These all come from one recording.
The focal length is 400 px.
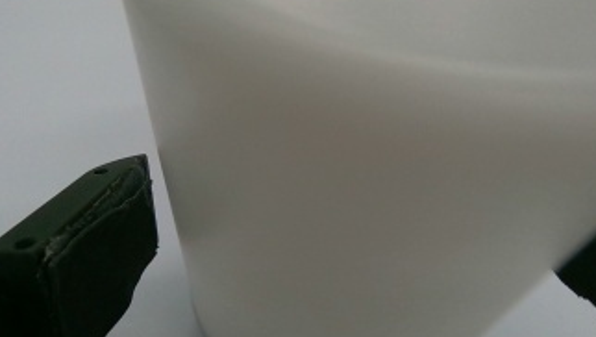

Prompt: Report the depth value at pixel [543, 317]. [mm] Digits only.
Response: 152

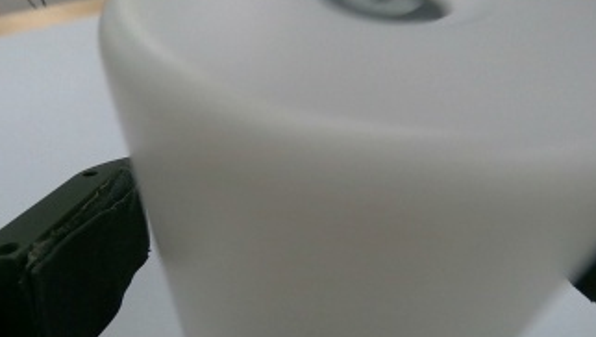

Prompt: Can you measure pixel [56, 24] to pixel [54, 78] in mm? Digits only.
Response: 88

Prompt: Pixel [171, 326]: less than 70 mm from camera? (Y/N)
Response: N.

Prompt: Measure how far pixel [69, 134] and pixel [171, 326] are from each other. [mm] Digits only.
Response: 135

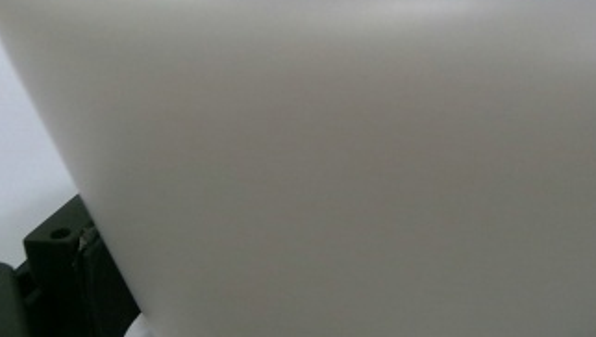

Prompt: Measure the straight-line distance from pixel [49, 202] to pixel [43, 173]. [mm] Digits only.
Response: 24

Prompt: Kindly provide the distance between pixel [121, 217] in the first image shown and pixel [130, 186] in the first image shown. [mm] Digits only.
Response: 7

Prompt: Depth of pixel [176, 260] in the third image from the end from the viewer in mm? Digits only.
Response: 157

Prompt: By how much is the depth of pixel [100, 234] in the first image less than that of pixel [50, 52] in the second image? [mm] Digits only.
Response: 217

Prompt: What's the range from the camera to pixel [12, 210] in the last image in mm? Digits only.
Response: 198

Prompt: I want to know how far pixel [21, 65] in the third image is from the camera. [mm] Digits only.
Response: 292

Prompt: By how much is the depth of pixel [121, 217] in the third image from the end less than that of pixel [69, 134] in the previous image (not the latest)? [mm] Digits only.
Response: 149

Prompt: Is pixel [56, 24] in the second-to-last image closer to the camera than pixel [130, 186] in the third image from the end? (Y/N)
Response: N.

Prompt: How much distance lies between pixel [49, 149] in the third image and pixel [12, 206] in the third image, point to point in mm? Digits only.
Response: 49

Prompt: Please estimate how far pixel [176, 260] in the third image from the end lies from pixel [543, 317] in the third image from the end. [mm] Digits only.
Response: 143

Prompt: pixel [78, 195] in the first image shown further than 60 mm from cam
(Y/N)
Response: Y.

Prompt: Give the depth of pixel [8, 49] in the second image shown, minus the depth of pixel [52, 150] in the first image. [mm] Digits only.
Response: 103

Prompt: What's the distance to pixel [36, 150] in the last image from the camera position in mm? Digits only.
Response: 234

